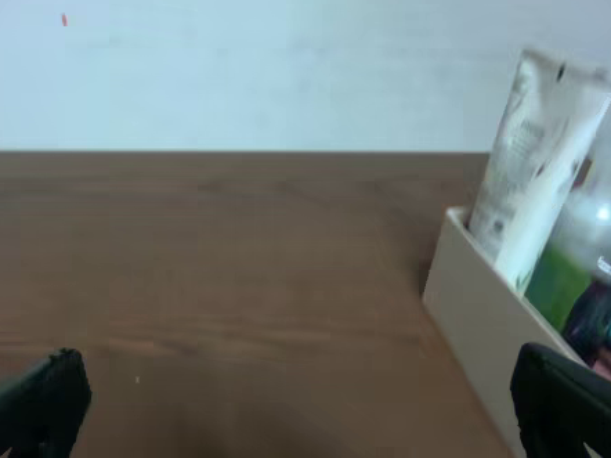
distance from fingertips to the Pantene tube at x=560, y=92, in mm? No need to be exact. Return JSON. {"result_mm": 242}
